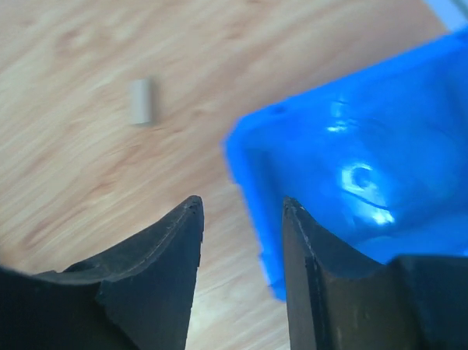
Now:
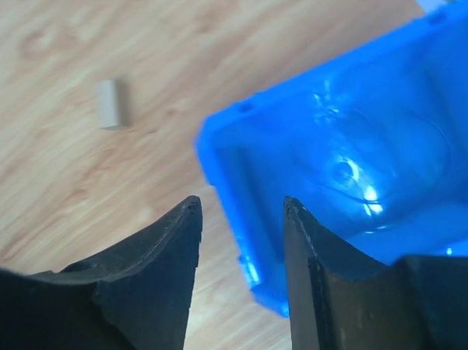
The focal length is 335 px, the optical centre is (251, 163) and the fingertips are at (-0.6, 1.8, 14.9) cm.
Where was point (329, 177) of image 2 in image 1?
[347, 181]
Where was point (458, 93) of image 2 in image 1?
out of view
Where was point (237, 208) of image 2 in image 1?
[262, 205]
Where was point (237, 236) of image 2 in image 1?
[260, 234]
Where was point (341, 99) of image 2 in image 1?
[362, 108]
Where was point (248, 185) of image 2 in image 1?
[269, 186]
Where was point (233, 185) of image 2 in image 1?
[257, 184]
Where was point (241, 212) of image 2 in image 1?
[265, 210]
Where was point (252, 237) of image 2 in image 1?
[274, 235]
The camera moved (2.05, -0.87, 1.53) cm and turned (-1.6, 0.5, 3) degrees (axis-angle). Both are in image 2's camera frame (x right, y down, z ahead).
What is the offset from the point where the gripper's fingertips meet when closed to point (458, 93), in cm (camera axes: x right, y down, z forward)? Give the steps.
Match in image 1: out of view, so can't triangulate
Depth by eye ~ 27.5 cm
Right of the camera ~ 17.2 cm
Down from the camera ~ -5.8 cm
From the fingertips = (right, down, depth) - fingertips = (17.2, -5.8, 27.5) - (-0.6, 1.8, 14.9) = (17.8, -7.6, 12.6) cm
Between the fingers? no
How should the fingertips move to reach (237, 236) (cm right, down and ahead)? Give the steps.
Match in image 1: (260, 234)
Lens distortion: small
Without the rotation = (260, 234) rotated by (1.6, -0.5, -3) degrees = (260, 224)
Parallax in x = 260 - 237 = 23 px
Pixels from centre = 260 - 251 = 9 px
Depth = (focal length * move right - pixels from centre * move ahead) / parallax = (335 * 2.05 - 9 * 1.53) / 23 = (686.75 - 13.77) / 23 = 672.98 / 23 = 29.3 cm
Right of the camera = (x - centre x) * depth / focal length = (237 - 251) * 29.3 / 335 = -1.2 cm
Down from the camera = (y - centre y) * depth / focal length = (236 - 163) * 29.3 / 335 = 6.4 cm
From the fingertips = (right, down, depth) - fingertips = (-1.2, 6.4, 29.3) - (-0.6, 1.8, 14.9) = (-0.6, 4.6, 14.4) cm
Between the fingers? no
